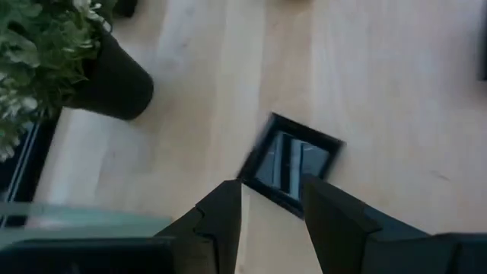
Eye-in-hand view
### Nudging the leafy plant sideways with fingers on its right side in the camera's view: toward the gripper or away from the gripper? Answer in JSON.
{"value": "away from the gripper"}

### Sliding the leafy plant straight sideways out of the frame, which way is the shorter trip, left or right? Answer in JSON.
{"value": "left"}

